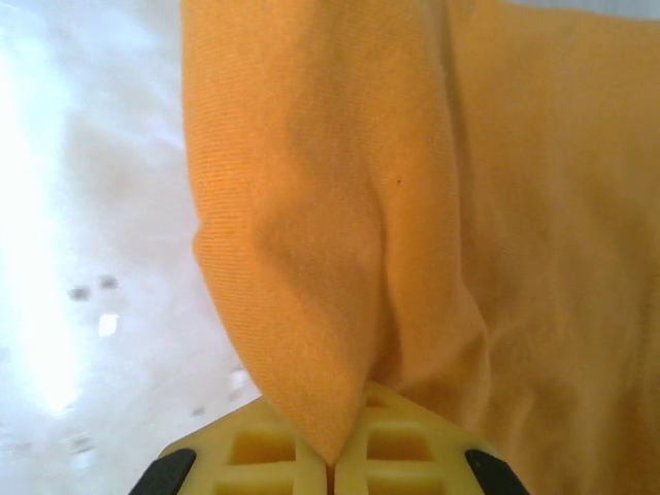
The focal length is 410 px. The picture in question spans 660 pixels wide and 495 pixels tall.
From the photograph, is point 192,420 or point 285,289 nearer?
point 285,289

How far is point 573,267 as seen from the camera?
0.521ft

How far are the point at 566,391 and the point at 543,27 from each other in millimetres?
138

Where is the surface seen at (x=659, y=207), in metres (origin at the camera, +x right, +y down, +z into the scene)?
(0.133, -0.018, 0.162)

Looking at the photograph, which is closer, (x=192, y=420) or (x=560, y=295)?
(x=192, y=420)

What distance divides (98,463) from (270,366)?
0.345 ft

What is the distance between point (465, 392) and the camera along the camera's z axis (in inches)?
5.42

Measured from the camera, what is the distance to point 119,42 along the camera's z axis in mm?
114

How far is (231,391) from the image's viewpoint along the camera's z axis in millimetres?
134

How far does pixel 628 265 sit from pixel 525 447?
8.5 cm

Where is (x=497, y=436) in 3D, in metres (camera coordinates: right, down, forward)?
(0.065, 0.071, 0.155)

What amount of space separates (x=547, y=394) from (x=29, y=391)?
18.3cm

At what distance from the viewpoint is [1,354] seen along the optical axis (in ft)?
0.393

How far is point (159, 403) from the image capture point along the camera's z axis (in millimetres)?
131

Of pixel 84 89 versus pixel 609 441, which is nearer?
pixel 84 89

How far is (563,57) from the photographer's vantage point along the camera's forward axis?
146 millimetres

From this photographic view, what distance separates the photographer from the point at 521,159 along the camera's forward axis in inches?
5.81
